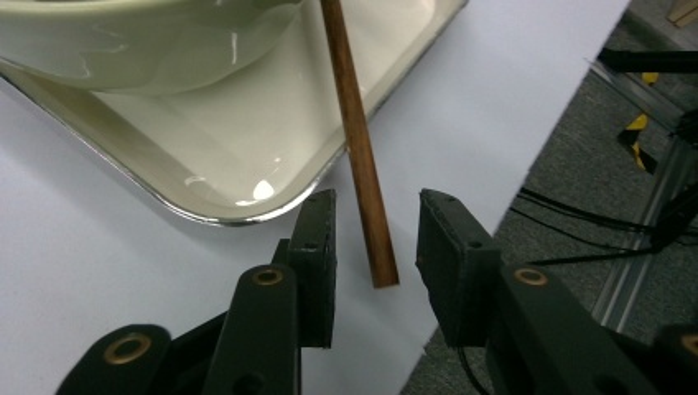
Estimate the distance between the camera and the brown chopstick @ (359, 139). Report lengths in cm. Roughly is fine. Tell me briefly.
Its depth is about 10 cm.
I'd like to know which is nearer the camera: pixel (690, 287) or pixel (550, 88). Tell me briefly.
That would be pixel (550, 88).
How far apart are pixel (458, 153) and the brown chopstick @ (359, 139) in real space, point to point? Report lengths in cm. Roughly is fine. Tell me briefly.
approx 6 cm
Estimate the distance between the camera and pixel (555, 137). Report lengths in cm. Roughly is fine. Tell me briefly.
Pixel (555, 137) sits about 91 cm away.
Camera distance of pixel (104, 71)? Report lengths in cm. Roughly is fine. Tell me briefly.
About 8 cm from the camera.
